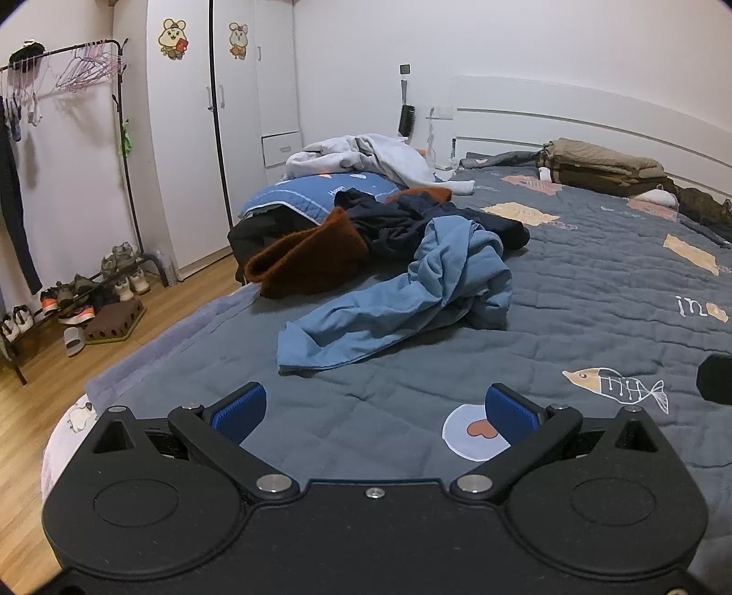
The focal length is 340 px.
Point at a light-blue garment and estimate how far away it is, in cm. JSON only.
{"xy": [458, 275], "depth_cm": 36.2}
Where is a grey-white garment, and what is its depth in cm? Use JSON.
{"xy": [377, 154], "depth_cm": 103.3}
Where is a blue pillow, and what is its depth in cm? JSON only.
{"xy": [311, 195], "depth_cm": 87.5}
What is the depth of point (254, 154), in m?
1.84
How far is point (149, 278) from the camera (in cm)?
167.5
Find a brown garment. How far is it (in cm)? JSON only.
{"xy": [311, 261], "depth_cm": 46.1}
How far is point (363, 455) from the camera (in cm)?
25.8
